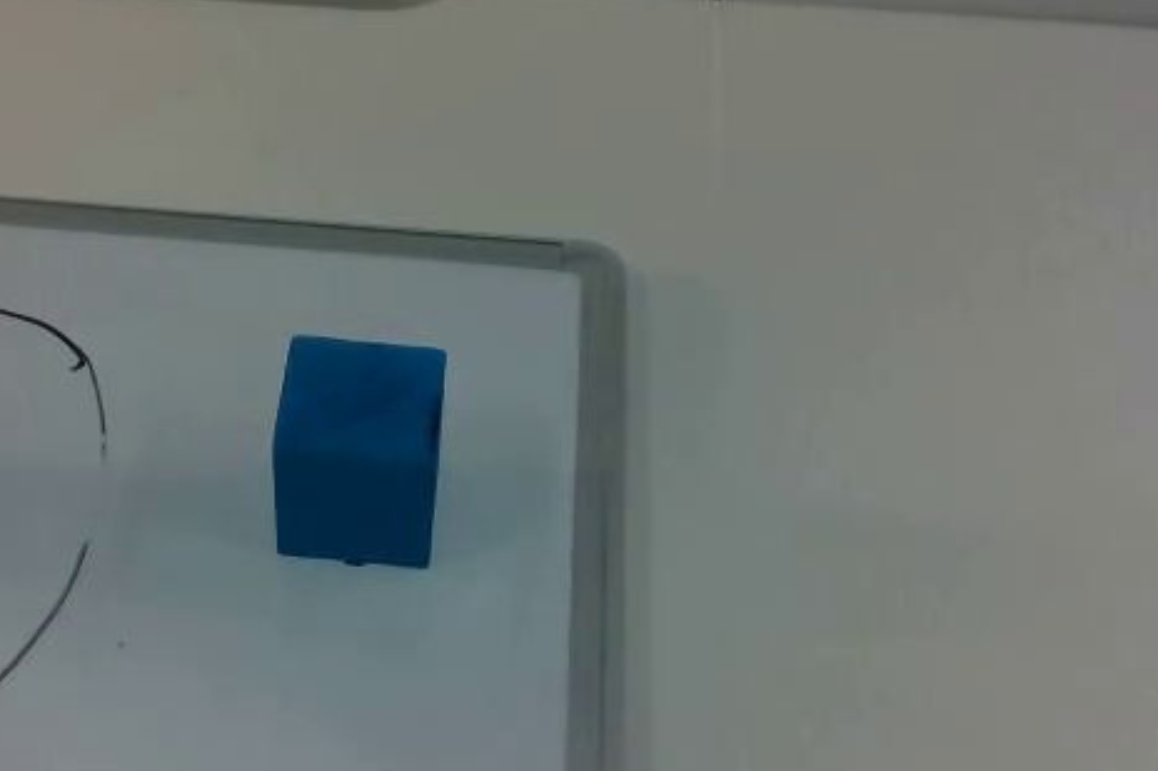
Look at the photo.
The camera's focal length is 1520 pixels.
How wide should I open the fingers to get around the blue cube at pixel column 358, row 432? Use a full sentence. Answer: Side to side, the width of the blue cube at pixel column 358, row 432 is about 5 centimetres.
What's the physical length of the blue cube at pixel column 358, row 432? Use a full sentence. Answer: Lengthwise, the blue cube at pixel column 358, row 432 comes in at around 7 centimetres.
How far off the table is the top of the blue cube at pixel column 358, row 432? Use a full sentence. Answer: Measured up from the table, the highest point of the blue cube at pixel column 358, row 432 is at 6 centimetres.
